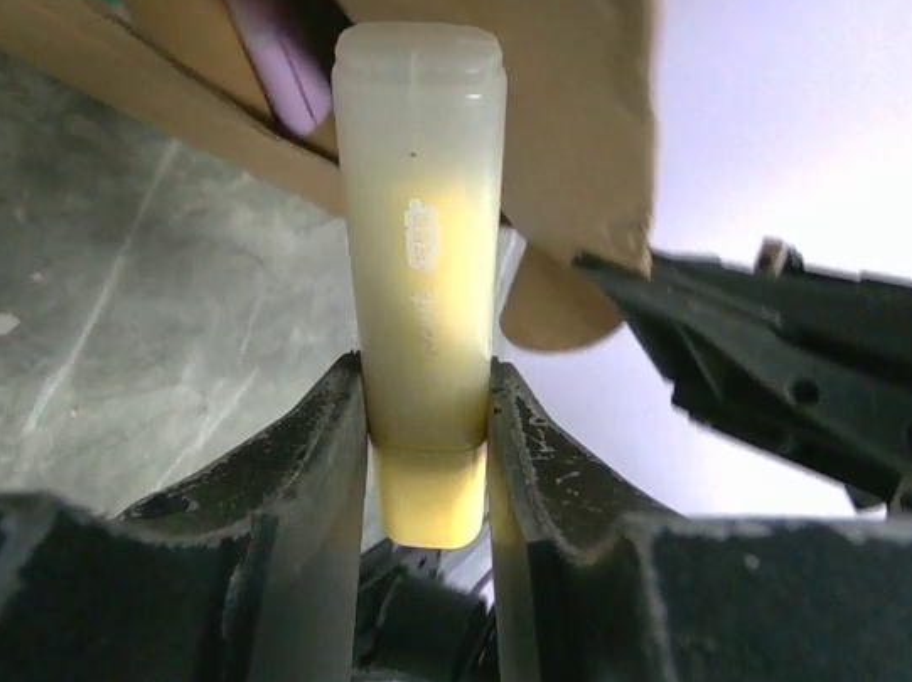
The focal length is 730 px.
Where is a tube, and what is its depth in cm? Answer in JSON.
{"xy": [418, 76], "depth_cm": 9.3}
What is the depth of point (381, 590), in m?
0.436
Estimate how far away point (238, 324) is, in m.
0.283
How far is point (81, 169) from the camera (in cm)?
20.3
